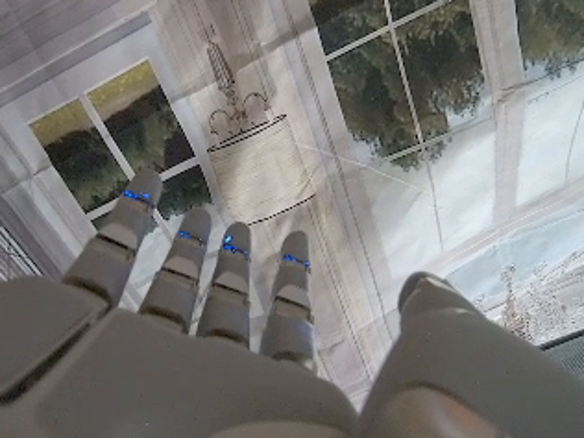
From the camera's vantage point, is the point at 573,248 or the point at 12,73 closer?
the point at 12,73

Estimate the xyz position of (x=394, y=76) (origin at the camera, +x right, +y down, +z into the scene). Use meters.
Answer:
(0.113, -0.148, 0.494)

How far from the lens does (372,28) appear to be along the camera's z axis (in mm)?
476

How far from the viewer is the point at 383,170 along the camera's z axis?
1.738 feet

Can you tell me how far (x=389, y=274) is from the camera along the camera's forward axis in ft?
1.930

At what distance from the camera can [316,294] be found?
0.589 meters

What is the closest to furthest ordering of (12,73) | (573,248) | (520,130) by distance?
(12,73), (520,130), (573,248)

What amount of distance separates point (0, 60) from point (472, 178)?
571 millimetres

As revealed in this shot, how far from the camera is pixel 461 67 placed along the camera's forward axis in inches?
19.32

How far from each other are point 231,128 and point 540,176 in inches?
16.25

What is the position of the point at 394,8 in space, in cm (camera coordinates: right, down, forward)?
(10.7, -20.8, 47.1)

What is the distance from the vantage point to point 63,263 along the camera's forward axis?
54.6 cm

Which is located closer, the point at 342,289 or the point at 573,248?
the point at 342,289

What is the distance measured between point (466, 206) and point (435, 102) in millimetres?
143

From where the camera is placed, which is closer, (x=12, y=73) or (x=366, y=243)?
(x=12, y=73)

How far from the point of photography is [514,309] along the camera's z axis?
2.303 ft

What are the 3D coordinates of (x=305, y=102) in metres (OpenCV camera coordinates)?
(0.013, -0.126, 0.498)

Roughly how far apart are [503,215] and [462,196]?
8.3 centimetres

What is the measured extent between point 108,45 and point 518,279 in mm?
651

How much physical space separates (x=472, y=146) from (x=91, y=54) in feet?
1.491

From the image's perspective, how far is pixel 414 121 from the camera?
510 mm

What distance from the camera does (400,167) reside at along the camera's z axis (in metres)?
0.528

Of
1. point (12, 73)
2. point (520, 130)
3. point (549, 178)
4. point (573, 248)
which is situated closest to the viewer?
point (12, 73)
